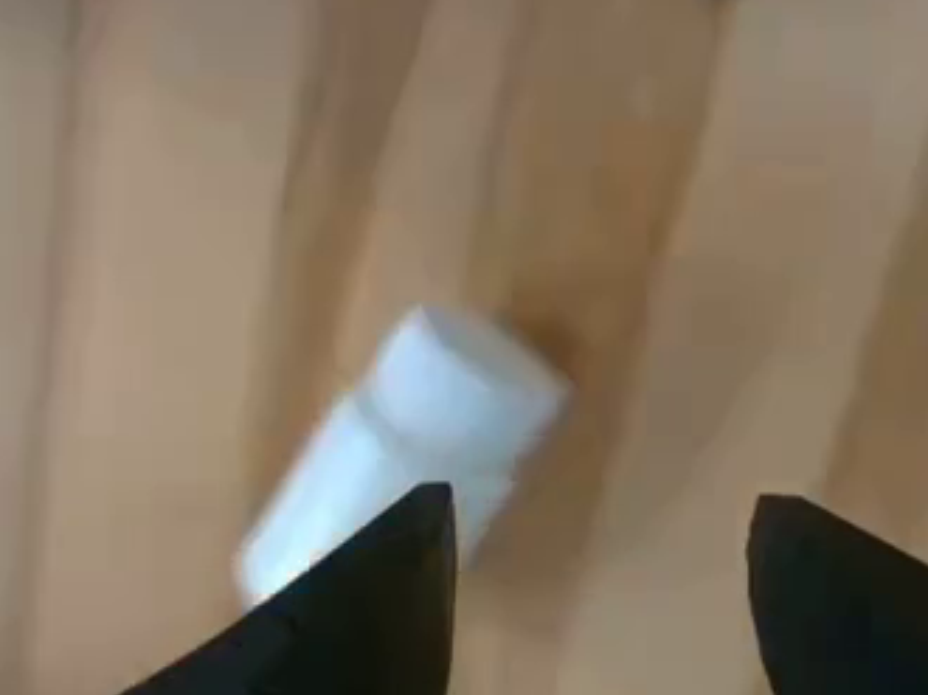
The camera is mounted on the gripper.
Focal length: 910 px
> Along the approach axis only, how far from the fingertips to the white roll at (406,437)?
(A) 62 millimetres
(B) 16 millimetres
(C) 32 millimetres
(A)
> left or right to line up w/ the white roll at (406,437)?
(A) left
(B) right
(A)
